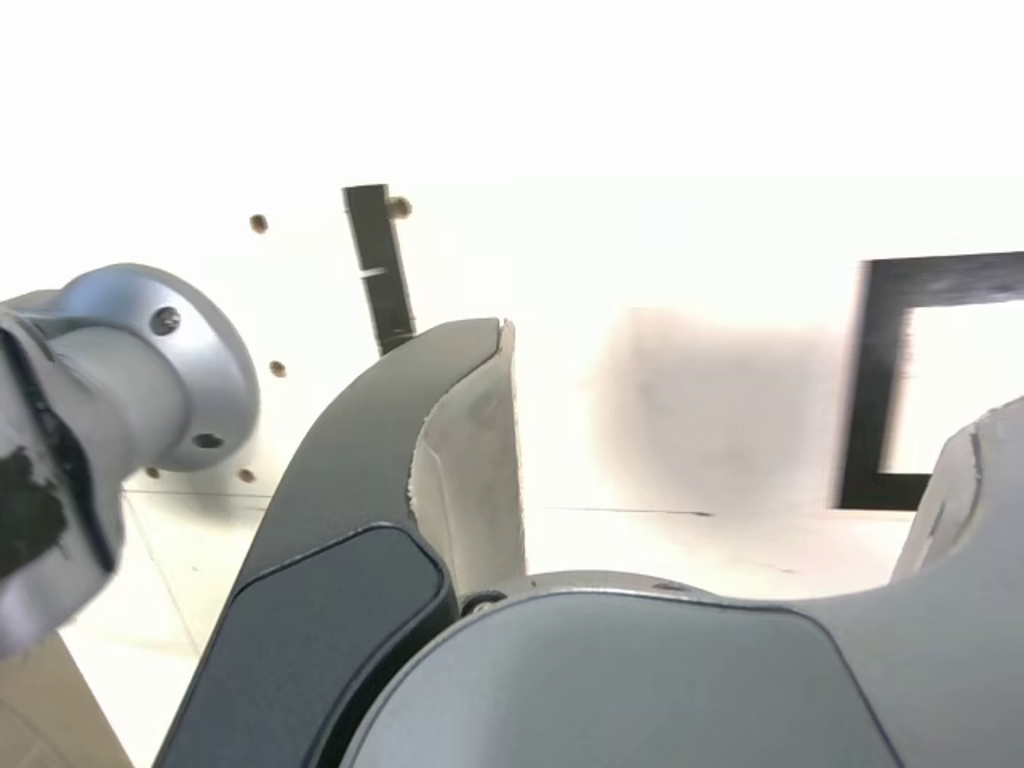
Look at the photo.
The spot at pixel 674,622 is 8in above the work surface.
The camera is 9in above the work surface.
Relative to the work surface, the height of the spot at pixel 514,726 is 8in.
